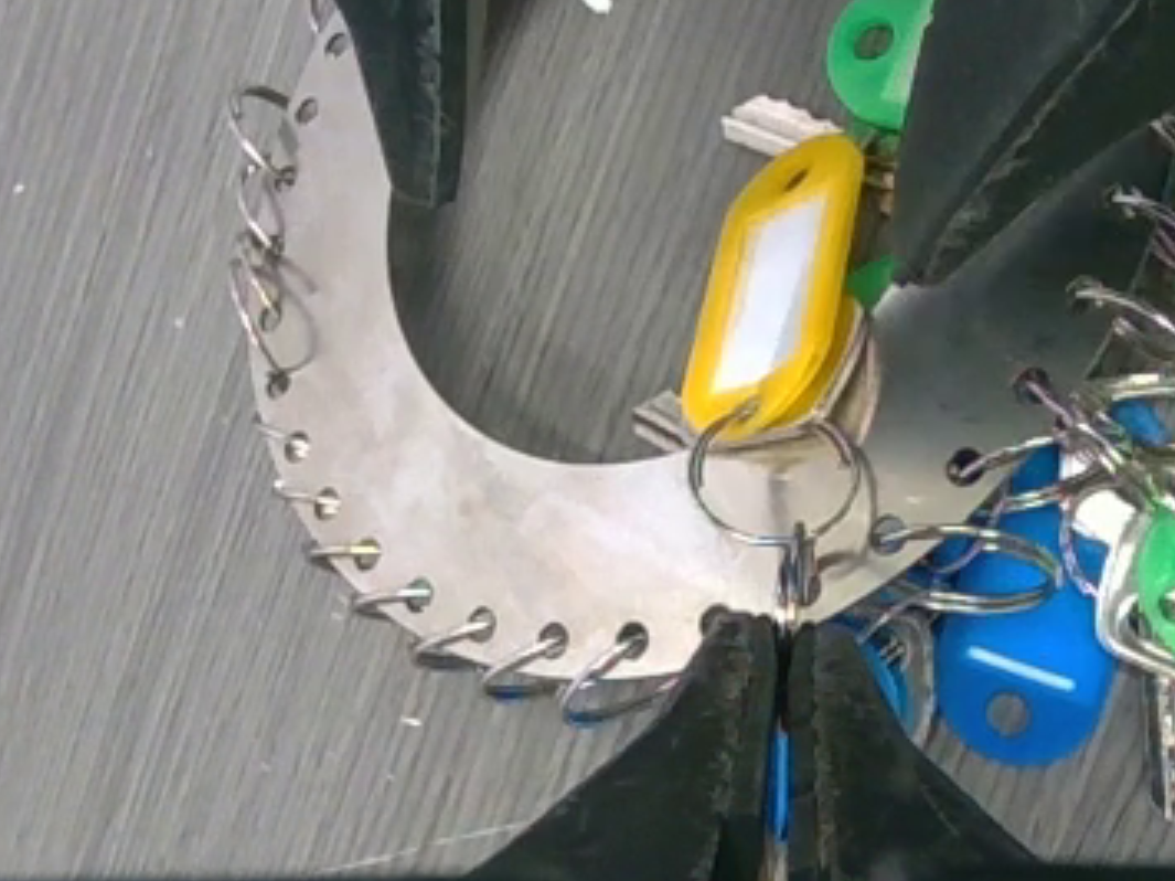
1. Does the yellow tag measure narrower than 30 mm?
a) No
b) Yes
b)
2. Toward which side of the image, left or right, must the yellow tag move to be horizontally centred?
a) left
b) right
a)
